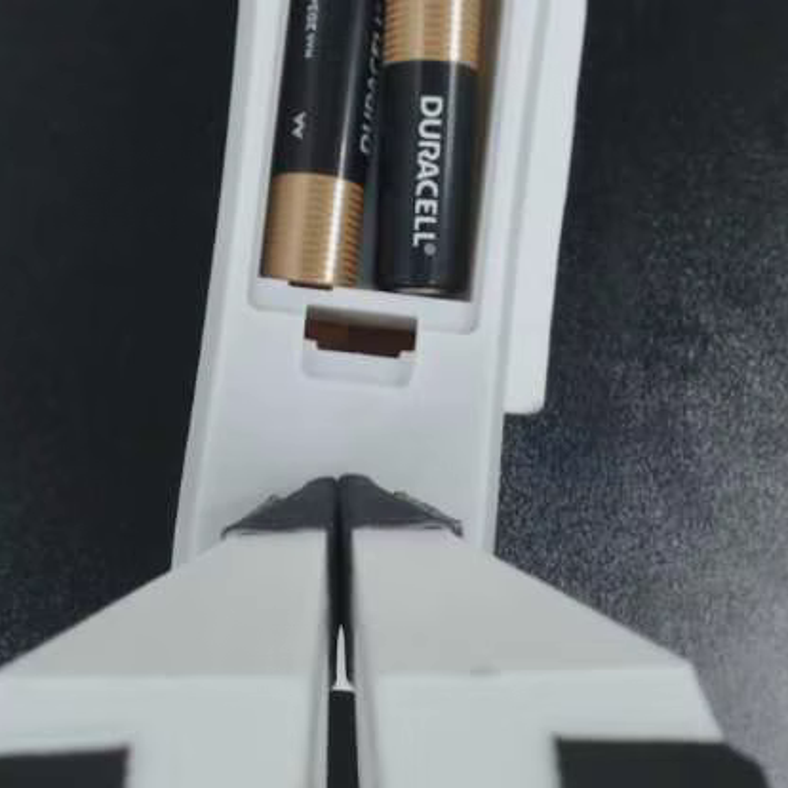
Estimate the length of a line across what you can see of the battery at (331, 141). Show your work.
Real span ≈ 1.5 cm
Endpoints: (275, 135), (373, 146)
Apparent span = √((373 - 275)² + (146 - 135)²) = 99 px
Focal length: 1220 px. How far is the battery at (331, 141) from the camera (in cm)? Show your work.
Depth = focal length × real span / apparent span = 1220 × 1.5 / 99 = 18.5 cm
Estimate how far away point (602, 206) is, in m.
0.199
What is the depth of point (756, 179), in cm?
20.0
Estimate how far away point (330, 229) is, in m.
0.176
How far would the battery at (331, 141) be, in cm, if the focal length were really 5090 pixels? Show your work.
Depth = focal length × real span / apparent span = 5090 × 1.5 / 99 = 77.1 cm
